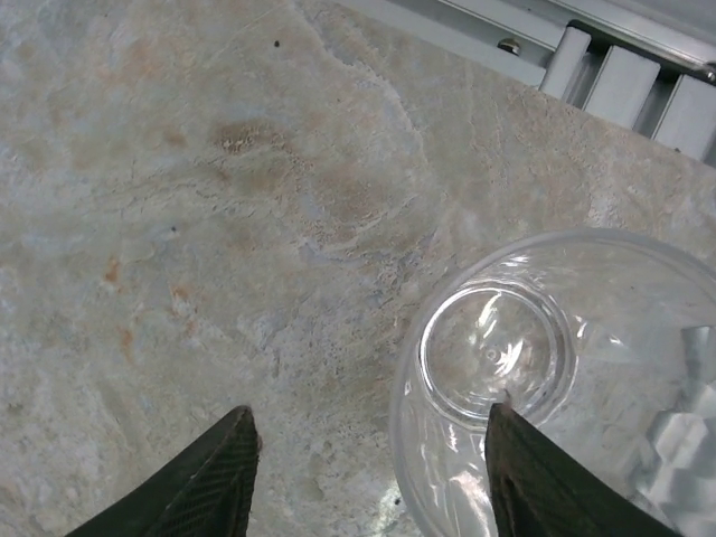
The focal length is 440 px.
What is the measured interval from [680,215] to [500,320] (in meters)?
0.075

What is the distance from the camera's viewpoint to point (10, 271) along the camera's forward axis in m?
0.166

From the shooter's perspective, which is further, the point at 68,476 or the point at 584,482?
the point at 68,476

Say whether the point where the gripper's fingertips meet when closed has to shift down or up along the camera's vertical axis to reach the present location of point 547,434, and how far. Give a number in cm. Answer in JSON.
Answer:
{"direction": "down", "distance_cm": 2.5}

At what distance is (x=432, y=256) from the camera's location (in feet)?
0.522

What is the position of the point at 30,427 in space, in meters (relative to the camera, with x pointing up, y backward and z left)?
(-0.060, -0.164, 0.126)

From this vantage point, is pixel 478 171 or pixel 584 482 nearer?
pixel 584 482

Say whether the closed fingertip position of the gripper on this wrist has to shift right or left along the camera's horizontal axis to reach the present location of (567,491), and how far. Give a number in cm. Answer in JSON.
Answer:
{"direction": "right", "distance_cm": 2.6}

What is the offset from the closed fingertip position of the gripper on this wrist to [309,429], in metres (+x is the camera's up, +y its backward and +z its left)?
(-0.024, -0.065, 0.021)

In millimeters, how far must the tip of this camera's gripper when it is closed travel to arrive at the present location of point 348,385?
65

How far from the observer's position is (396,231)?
0.524ft

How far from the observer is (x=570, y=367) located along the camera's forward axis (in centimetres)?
15.7

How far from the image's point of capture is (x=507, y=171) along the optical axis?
0.158 meters

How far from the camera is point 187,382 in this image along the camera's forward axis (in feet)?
0.531

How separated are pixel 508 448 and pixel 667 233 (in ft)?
0.402

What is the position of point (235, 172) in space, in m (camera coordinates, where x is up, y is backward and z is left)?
(0.036, -0.162, 0.047)

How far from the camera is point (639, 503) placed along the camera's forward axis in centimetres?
15.3

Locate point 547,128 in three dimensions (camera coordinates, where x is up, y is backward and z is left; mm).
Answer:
(51, -158, -67)

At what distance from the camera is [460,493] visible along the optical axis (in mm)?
158

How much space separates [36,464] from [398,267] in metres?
0.156

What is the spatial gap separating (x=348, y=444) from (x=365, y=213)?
3.33 inches

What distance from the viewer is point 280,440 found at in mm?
160

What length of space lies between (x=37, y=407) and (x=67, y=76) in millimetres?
127

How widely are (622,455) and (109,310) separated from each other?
196 mm
